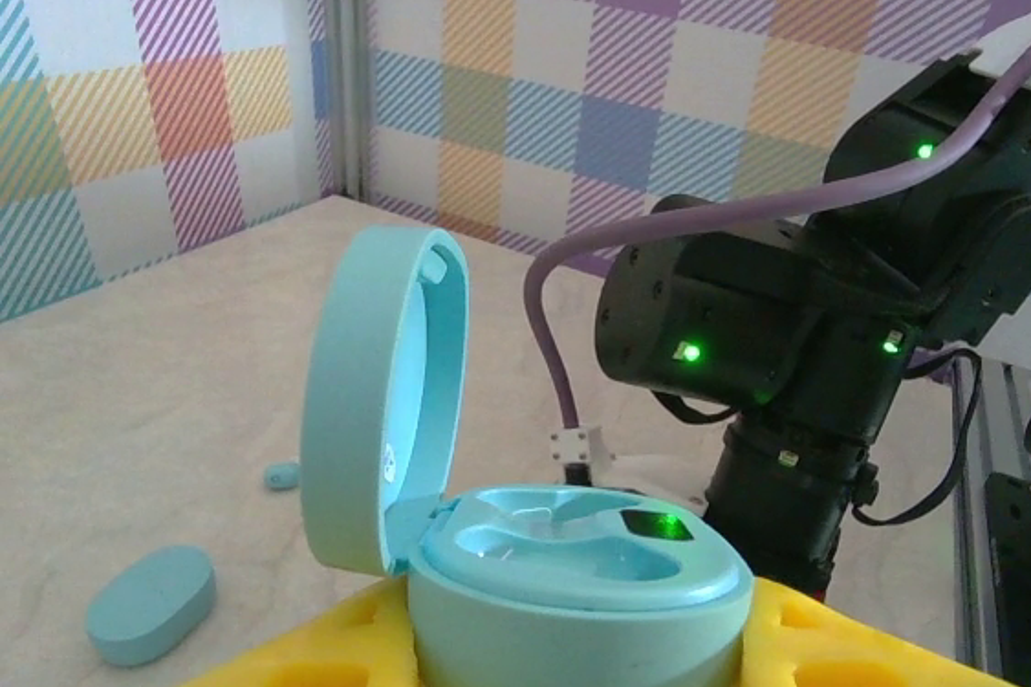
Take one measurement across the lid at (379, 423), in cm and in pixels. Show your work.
Actual size ≈ 3.9 cm
Endpoints: (360, 570), (405, 227)
Size in pixels = √((405 − 360)² + (570 − 227)²) = 346 px
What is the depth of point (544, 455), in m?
0.502
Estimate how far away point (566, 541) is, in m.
0.083
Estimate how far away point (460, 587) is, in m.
0.072
